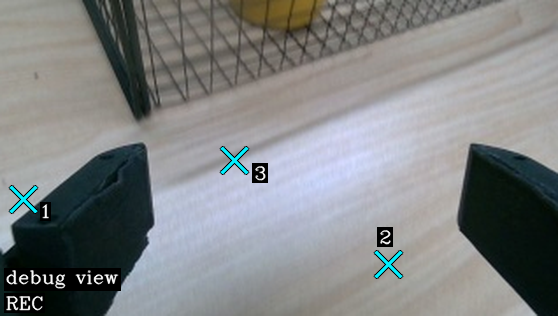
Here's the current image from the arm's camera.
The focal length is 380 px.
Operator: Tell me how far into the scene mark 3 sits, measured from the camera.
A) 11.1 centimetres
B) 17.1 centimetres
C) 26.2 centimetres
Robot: B
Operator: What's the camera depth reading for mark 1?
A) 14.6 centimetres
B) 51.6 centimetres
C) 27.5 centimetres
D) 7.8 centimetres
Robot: A
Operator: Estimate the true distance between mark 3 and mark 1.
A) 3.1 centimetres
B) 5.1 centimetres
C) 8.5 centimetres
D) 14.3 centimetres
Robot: C
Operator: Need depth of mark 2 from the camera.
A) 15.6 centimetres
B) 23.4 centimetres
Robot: A
